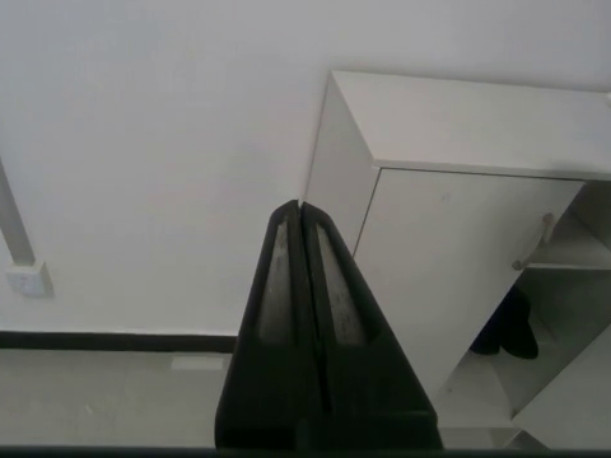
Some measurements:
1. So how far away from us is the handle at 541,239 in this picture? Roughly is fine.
54 cm
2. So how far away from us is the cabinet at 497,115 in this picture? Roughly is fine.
57 cm
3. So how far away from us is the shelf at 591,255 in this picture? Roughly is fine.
76 cm
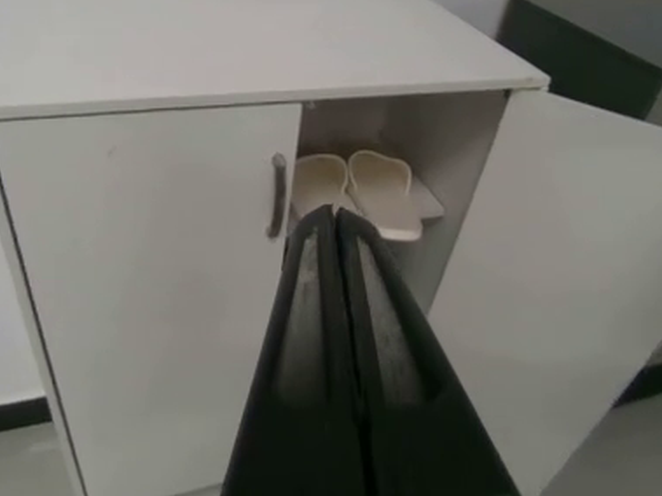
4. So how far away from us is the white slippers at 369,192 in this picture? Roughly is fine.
72 cm
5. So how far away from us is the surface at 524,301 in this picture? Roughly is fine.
72 cm
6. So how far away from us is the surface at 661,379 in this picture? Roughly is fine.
144 cm
